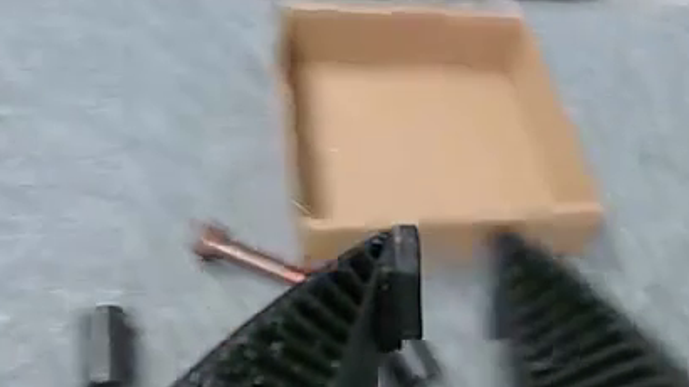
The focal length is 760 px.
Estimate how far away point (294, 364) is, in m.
0.096
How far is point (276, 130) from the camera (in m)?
0.436
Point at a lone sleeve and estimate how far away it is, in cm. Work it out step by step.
Location: (105, 349)
Opposite edges: (79, 352), (135, 352)
Apparent size = 135 - 79 = 56 px
Physical size ≈ 2.3 cm
Distance = focal length · physical size / apparent size = 760 · 2.3 / 56 = 31.2 cm
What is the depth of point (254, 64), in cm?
47.3
